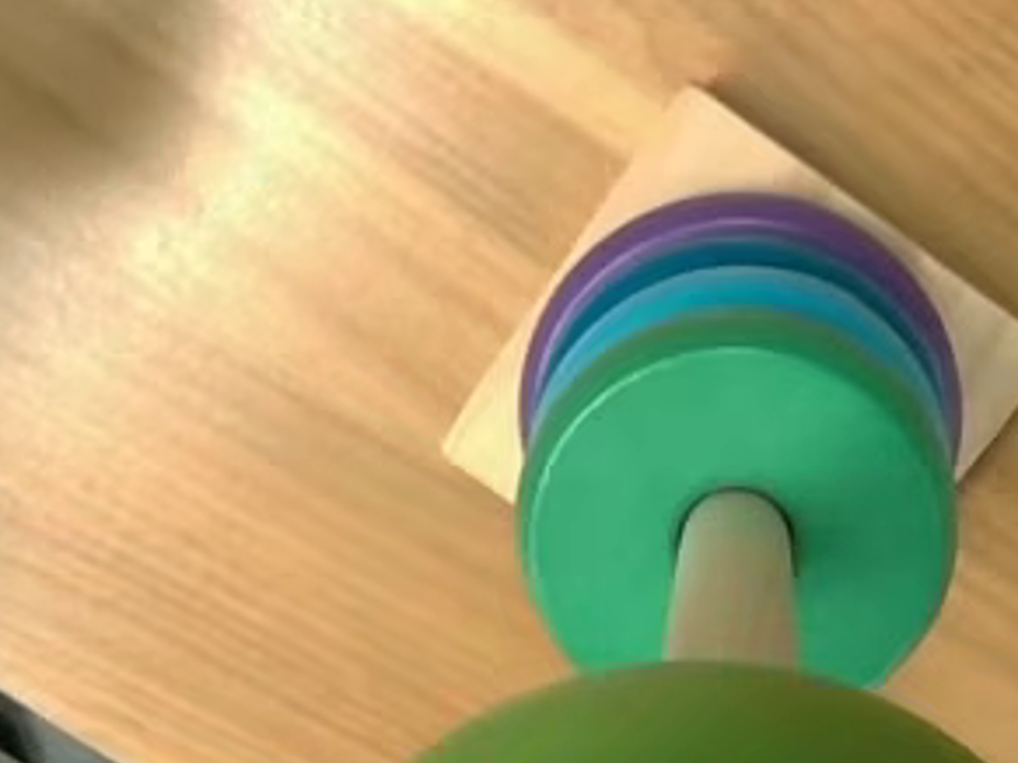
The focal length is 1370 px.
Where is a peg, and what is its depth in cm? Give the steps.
Pixel: (732, 579)
Edges: (677, 573), (792, 581)
Size in the image = √((792 − 677)² + (581 − 573)²) = 115 px
True size ≈ 1.4 cm
Depth = focal length × true size ÷ size in the image = 1370 × 1.4 ÷ 115 = 16.7 cm
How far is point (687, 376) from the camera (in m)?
0.182
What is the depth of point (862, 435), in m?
0.183
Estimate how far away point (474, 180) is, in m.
0.265
